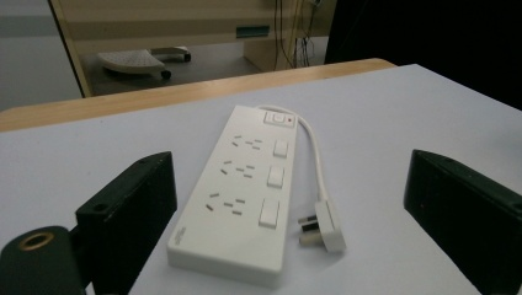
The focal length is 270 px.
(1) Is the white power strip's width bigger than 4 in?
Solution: No.
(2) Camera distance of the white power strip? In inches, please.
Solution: Approx. 8.1 in.
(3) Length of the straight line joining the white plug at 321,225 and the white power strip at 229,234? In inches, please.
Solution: Approx. 2.9 in.
